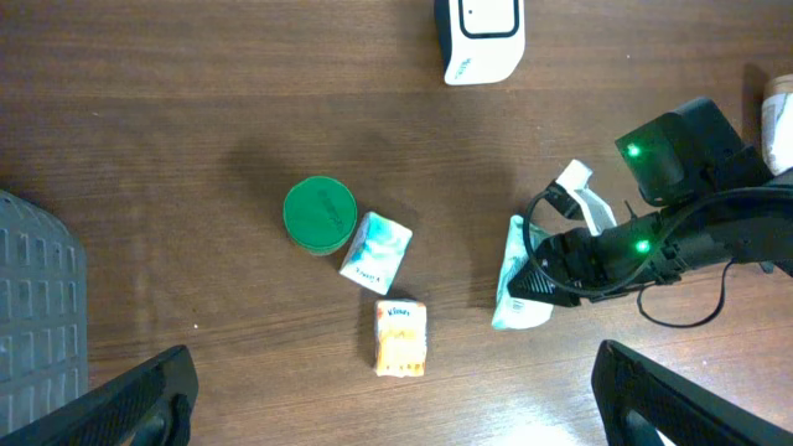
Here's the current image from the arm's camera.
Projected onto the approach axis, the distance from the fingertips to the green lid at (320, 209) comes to 26.0 centimetres.
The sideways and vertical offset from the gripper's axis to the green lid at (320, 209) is 6.9 centimetres left and 7.6 centimetres down.
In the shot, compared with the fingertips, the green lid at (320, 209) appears higher.
